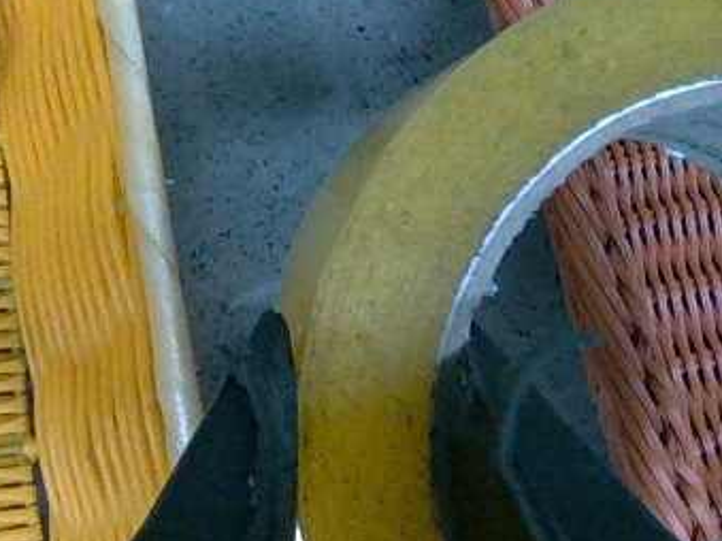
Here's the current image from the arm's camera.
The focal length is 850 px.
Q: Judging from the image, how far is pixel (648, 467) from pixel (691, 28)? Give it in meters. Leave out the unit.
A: 0.143
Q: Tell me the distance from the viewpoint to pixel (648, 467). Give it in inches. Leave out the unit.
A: 8.4
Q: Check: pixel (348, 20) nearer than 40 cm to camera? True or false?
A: true
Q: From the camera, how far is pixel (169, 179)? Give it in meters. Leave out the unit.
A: 0.252
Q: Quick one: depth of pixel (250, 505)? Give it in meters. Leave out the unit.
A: 0.070
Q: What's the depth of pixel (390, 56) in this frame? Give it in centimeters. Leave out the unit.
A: 28.2
